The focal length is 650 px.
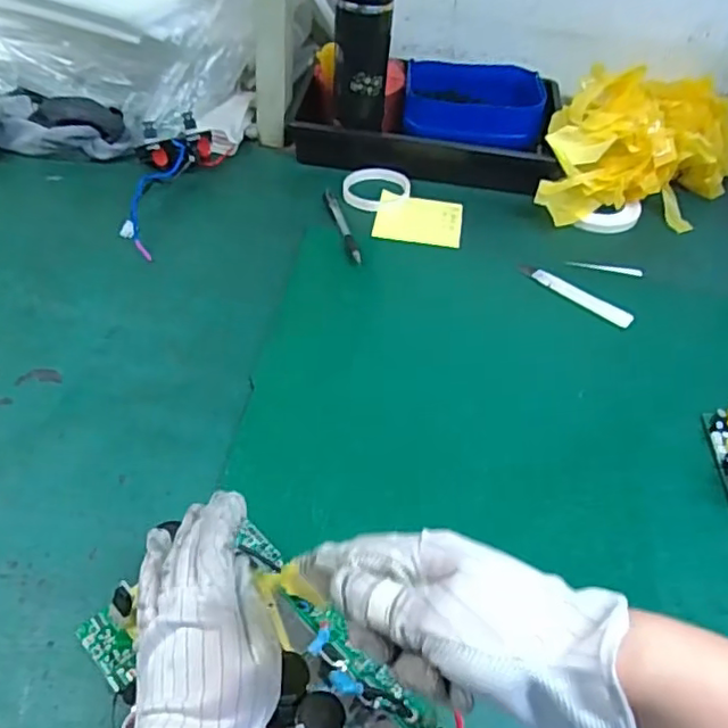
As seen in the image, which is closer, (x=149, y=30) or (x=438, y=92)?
(x=149, y=30)

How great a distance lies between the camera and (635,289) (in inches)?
29.92

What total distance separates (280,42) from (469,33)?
1.111 ft

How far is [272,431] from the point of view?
1.922ft

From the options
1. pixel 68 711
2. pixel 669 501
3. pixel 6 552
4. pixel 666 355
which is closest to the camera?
pixel 68 711

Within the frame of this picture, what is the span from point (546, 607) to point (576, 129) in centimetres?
73.8

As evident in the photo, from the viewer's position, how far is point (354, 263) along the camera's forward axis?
0.75m

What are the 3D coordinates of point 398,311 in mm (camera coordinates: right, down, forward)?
(37, -57, 704)

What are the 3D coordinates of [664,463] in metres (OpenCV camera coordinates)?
(0.267, 0.088, 0.578)

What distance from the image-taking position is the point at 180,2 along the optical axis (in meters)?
0.90

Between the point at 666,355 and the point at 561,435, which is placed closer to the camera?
the point at 561,435

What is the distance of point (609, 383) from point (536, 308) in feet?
0.40

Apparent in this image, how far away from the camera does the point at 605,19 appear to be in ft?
3.10

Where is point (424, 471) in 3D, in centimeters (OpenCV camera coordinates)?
(5.3, 9.4, 56.9)

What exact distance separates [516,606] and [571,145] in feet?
2.36

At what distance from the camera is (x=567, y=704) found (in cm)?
23.7

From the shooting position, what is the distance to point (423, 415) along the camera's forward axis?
2.005 ft

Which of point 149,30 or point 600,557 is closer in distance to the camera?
point 600,557

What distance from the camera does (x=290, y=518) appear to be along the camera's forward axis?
52.3 centimetres

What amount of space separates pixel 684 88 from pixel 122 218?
776 millimetres

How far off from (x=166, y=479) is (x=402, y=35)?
80.5 cm

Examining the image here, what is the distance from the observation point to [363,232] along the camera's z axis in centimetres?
79.3

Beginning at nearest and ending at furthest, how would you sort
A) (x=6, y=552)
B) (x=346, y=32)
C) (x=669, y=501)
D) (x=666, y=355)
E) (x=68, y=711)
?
(x=68, y=711)
(x=6, y=552)
(x=669, y=501)
(x=666, y=355)
(x=346, y=32)
